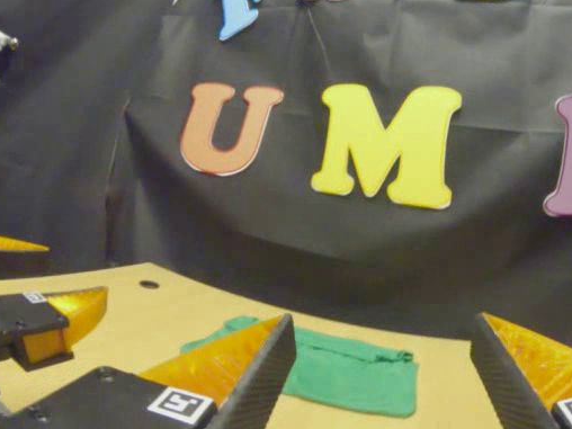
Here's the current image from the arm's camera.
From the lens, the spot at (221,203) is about 99.1 cm away.
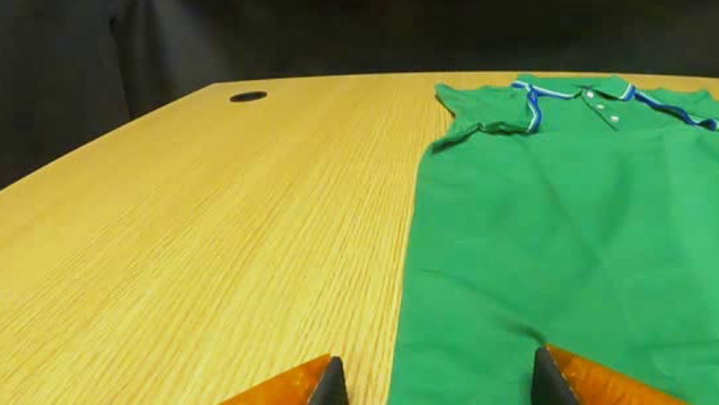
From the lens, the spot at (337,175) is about 32.7 cm away.
